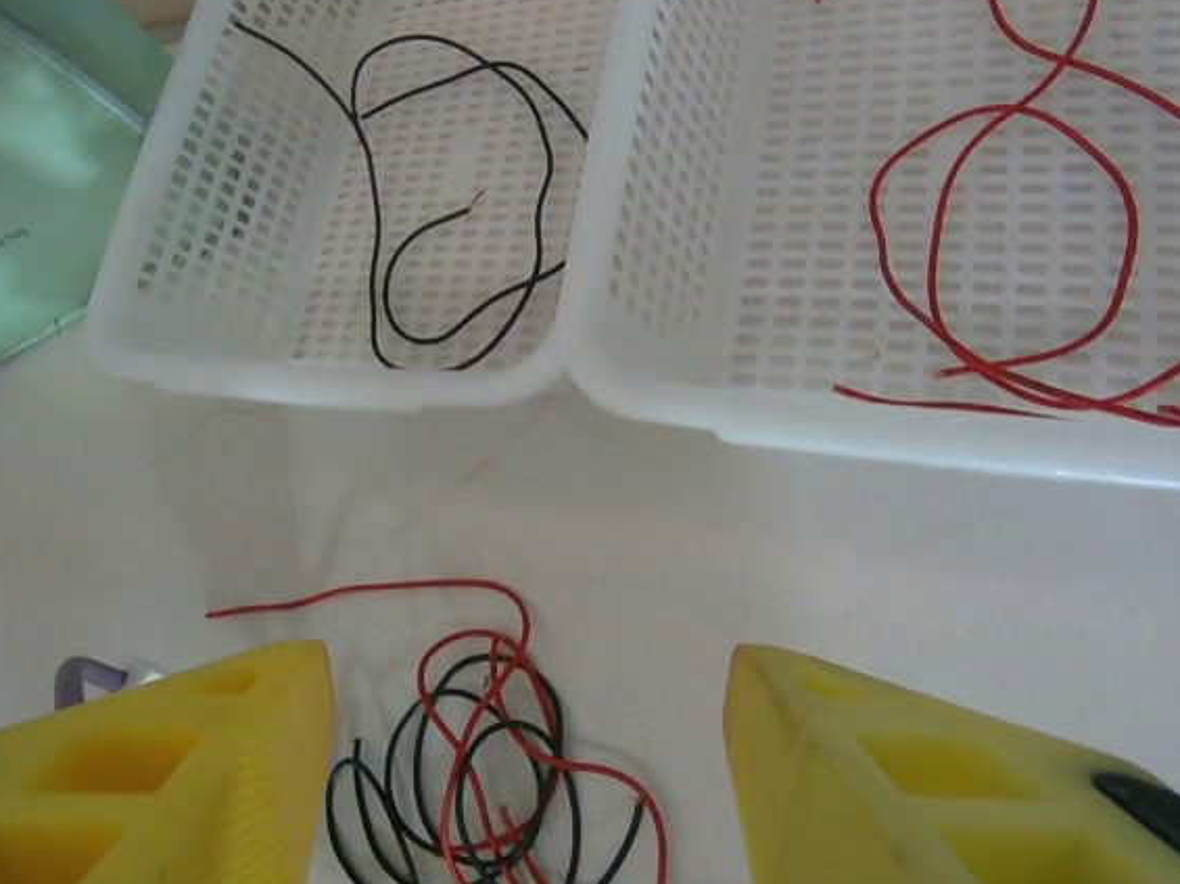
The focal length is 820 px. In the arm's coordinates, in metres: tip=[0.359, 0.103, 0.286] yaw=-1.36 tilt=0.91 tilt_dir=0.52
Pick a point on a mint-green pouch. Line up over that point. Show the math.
Mint-green pouch: at (5, 84)
Going straight down, the gripper lands at: (768, 708)
Offset right in the image ≈ -0.311 m
Offset up in the image ≈ 0.278 m
Image right, in the arm's axes = (cos(yaw), sin(yaw)) = (cos(-1.36), sin(-1.36)) = (0.209, -0.978)
Image up, in the arm's axes = (-sin(yaw), cos(yaw)) = (0.978, 0.209)
Move = offset right × image right + offset up × image up = -0.311 × (0.209, -0.978) + 0.278 × (0.978, 0.209) = (0.207, 0.362) m
New position = tip + move = (0.359, 0.103) + (0.207, 0.362) = (0.566, 0.465) m
Length of the move = √(0.207² + 0.362²) = 0.417 m
Lined up before moving (within 0.02 m)? 0.417 ≥ 0.02, so no
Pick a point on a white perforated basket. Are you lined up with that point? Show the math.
White perforated basket: at (727, 295)
Going straight down, the gripper lands at: (768, 708)
Offset right in the image ≈ 0.001 m
Offset up in the image ≈ 0.178 m
Image right, in the arm's axes = (cos(yaw), sin(yaw)) = (cos(-1.36), sin(-1.36)) = (0.209, -0.978)
Image up, in the arm's axes = (-sin(yaw), cos(yaw)) = (0.978, 0.209)
Move = offset right × image right + offset up × image up = 0.001 × (0.209, -0.978) + 0.178 × (0.978, 0.209) = (0.174, 0.036) m
New position = tip + move = (0.359, 0.103) + (0.174, 0.036) = (0.533, 0.139) m
Length of the move = √(0.174² + 0.036²) = 0.178 m
Lined up (within 0.02 m)? 0.178 ≥ 0.02, so no
